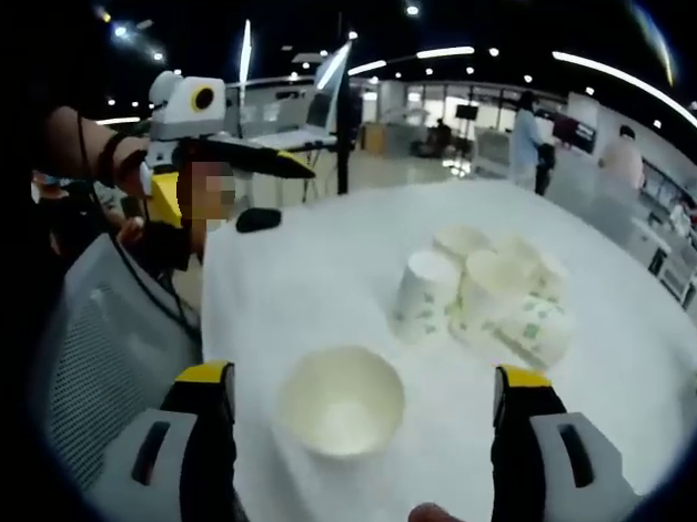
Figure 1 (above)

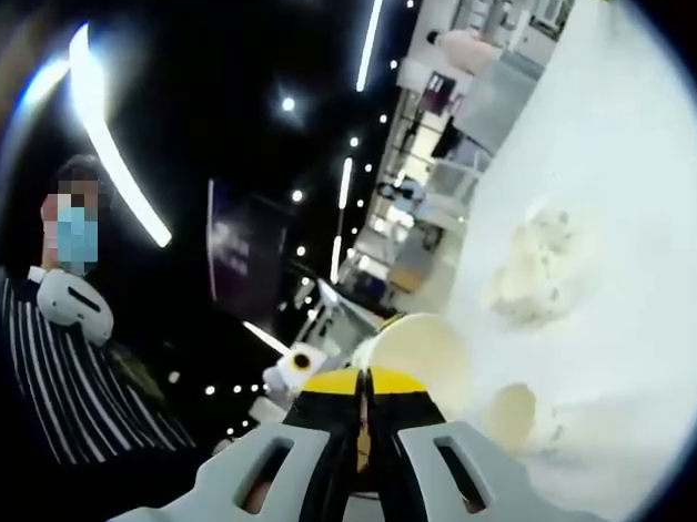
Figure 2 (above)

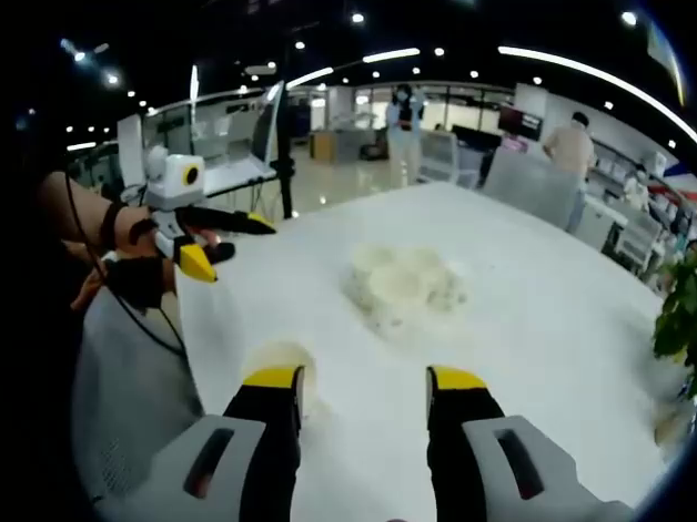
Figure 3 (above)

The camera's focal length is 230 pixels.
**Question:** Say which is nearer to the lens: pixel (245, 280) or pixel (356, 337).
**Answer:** Pixel (356, 337) is the nearer one.

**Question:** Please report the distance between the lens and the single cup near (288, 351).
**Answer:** It's 20.4cm away.

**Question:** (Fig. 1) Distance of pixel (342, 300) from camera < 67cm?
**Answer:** Yes.

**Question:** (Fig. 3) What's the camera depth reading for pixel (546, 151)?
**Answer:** Maybe 147.9cm.

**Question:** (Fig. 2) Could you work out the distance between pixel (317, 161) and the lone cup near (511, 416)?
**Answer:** It comes to 416.8cm.

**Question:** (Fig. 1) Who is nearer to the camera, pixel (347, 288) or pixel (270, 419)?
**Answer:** Pixel (270, 419) is in front.

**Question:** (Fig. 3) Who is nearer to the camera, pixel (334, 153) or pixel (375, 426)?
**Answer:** Should be pixel (375, 426).

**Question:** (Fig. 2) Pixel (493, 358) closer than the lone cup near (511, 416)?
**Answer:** No.

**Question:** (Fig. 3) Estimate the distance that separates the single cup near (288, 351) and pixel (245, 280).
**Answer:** 27.9cm or so.

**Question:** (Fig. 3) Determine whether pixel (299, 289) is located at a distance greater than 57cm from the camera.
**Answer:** No.

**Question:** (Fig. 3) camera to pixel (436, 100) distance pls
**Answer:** Estimated at 466.5cm.

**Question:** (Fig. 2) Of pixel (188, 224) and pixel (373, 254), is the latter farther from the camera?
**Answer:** Yes.

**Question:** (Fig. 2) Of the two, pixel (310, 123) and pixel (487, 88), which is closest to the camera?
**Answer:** Pretty sure it's pixel (487, 88).

